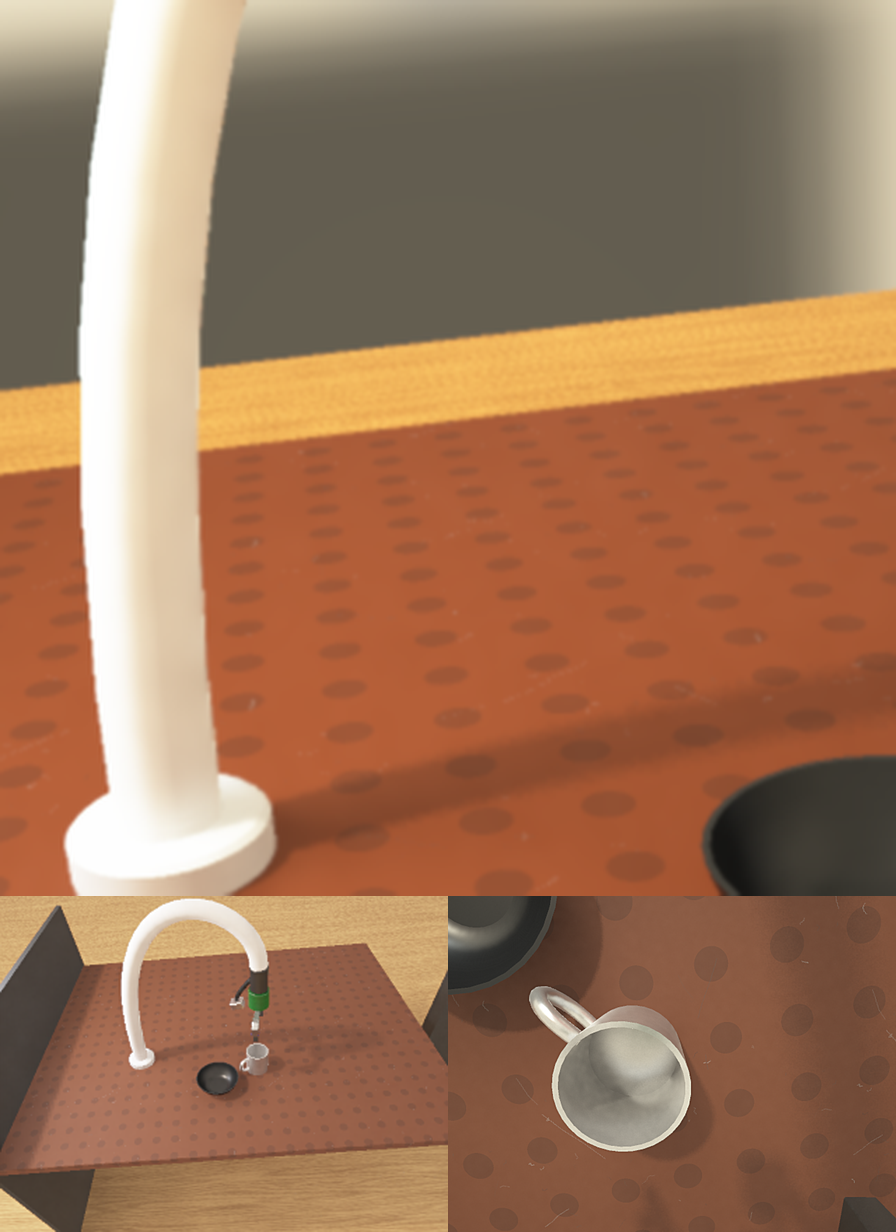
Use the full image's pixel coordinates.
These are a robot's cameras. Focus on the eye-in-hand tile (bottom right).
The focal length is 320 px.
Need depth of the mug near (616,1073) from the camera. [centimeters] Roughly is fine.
25 cm
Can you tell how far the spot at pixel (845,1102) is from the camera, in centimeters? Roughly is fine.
27 cm
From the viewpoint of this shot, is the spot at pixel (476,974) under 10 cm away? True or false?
False
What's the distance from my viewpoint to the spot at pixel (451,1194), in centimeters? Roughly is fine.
28 cm
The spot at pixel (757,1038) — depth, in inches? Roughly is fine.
10 in
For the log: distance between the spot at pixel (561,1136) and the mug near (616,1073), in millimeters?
74 mm
